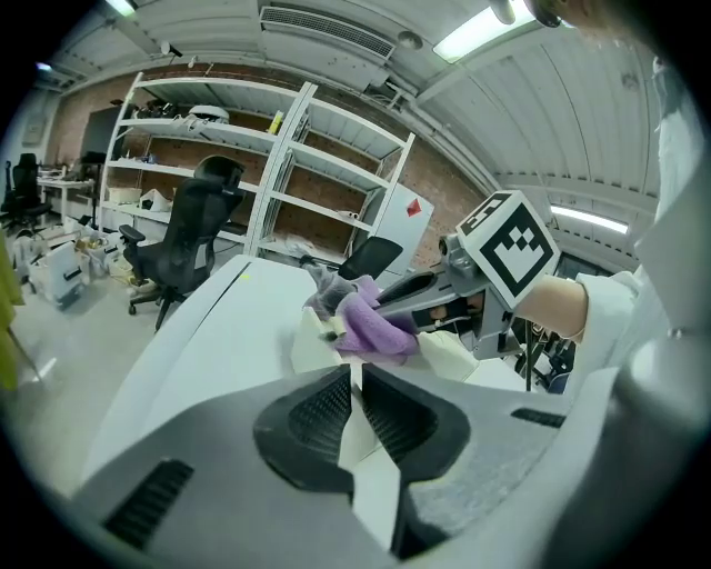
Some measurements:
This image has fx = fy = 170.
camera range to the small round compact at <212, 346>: not in this picture
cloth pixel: <371, 325>
